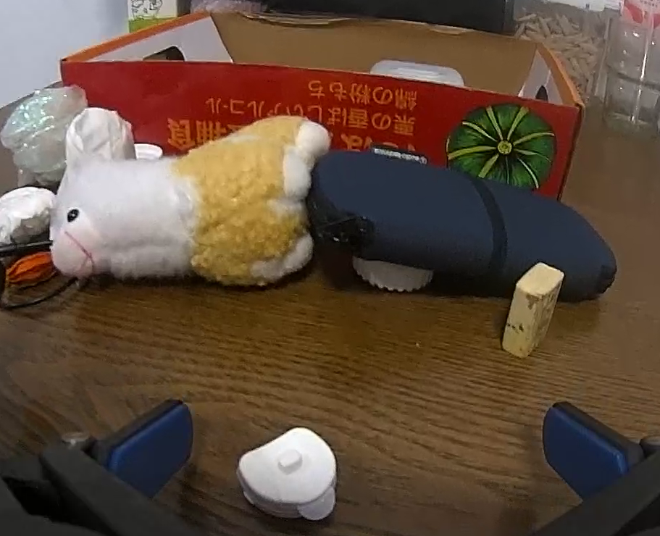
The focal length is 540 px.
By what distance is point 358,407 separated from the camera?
18.1cm

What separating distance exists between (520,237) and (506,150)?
0.278 ft

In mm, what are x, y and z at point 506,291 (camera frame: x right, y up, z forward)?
(77, -10, 227)

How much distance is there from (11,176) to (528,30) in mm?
492

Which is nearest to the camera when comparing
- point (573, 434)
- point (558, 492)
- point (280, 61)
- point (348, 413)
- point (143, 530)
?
point (143, 530)

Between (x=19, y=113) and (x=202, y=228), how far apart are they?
192 mm

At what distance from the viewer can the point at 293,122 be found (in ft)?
0.844

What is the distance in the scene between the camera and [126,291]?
231mm

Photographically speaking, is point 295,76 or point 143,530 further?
point 295,76

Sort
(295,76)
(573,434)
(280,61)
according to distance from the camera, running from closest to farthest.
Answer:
(573,434), (295,76), (280,61)

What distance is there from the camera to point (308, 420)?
6.94 inches

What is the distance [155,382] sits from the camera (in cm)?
18.8

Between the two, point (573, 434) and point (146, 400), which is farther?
point (146, 400)

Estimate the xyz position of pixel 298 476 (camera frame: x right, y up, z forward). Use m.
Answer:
(-0.009, -0.059, 0.145)

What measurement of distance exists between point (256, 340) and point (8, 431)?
4.06 inches

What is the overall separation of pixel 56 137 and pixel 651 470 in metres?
0.332

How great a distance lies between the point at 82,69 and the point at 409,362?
11.03 inches

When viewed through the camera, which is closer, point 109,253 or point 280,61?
point 109,253

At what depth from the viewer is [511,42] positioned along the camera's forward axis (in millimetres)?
443

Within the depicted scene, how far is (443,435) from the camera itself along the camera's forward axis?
170mm

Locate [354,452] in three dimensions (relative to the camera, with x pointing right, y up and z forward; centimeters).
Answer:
(0.7, -5.9, 16.5)

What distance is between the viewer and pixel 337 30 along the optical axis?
483 mm

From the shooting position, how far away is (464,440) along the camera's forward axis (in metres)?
0.169
